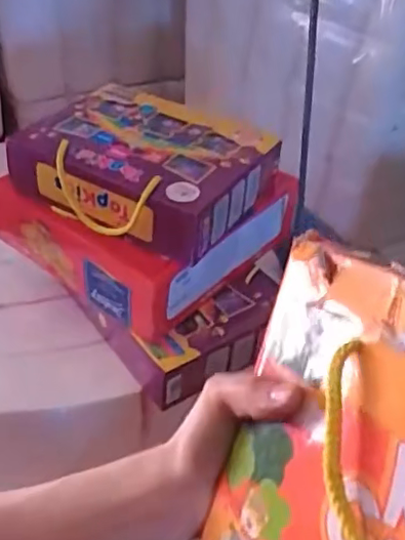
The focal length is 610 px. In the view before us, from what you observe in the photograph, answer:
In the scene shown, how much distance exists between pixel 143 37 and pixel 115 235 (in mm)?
722

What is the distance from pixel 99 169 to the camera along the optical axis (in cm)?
61.3

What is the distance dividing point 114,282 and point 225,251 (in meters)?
0.131

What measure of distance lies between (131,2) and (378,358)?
1.026 m

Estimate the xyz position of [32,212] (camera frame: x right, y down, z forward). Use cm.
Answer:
(-19.7, -6.7, 69.2)

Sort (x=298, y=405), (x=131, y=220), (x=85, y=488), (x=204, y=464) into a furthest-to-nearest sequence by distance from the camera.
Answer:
(x=131, y=220), (x=85, y=488), (x=204, y=464), (x=298, y=405)

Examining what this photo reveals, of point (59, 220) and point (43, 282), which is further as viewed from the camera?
point (43, 282)

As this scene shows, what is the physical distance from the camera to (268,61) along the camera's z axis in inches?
36.10

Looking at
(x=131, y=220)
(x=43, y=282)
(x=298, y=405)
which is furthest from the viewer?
(x=43, y=282)

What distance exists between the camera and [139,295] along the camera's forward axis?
65.4cm

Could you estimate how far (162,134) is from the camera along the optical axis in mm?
683

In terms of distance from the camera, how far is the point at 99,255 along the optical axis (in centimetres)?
65.3

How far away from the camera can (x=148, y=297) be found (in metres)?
0.653

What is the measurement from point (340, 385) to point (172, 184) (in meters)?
0.383

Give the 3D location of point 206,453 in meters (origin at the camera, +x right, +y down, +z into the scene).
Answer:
(0.002, 0.093, 0.315)

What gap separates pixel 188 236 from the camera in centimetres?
59.2

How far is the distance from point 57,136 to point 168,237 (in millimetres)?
180

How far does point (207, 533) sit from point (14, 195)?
49.7cm

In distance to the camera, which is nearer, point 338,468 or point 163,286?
point 338,468

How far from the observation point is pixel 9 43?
48.97 inches

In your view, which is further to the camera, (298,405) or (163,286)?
(163,286)

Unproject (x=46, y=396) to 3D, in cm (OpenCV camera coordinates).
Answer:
(-17.4, 14.1, 67.6)

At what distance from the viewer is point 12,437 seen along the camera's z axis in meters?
0.683
